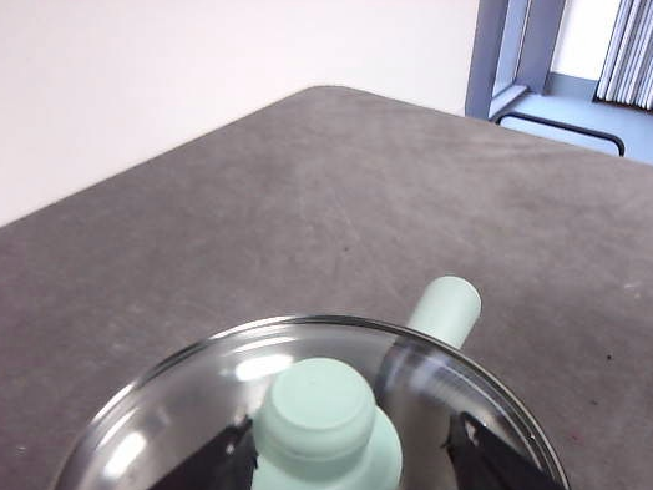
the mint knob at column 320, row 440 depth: 6 inches
